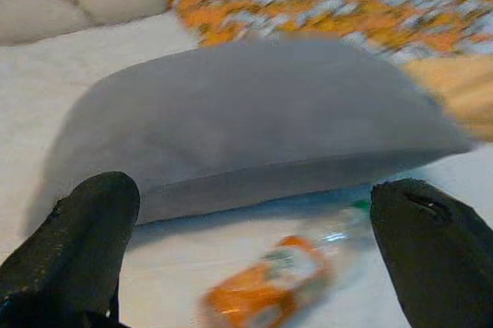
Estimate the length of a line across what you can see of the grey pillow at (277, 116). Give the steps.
Actual size ≈ 35.7 cm
Endpoints: (47, 160), (421, 89)
Apparent size = √((421 − 47)² + (160 − 89)²) = 381 px
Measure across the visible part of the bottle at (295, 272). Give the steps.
Actual size ≈ 5.0 cm
Endpoints: (275, 245), (316, 300)
Apparent size = √((316 − 275)² + (300 − 245)²) = 69 px
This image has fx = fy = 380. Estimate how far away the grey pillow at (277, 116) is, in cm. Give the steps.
Depth = focal length × actual size / apparent size = 380 × 35.7 / 381 = 35.6 cm
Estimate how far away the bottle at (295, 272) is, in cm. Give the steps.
Depth = focal length × actual size / apparent size = 380 × 5.0 / 69 = 27.5 cm
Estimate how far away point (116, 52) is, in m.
0.850
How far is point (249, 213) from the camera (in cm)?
38.5
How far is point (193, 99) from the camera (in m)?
0.343
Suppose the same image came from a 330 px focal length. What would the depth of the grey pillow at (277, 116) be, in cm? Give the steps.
Depth = focal length × actual size / apparent size = 330 × 35.7 / 381 = 30.9 cm
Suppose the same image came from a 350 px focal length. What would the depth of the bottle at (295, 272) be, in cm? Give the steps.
Depth = focal length × actual size / apparent size = 350 × 5.0 / 69 = 25.4 cm
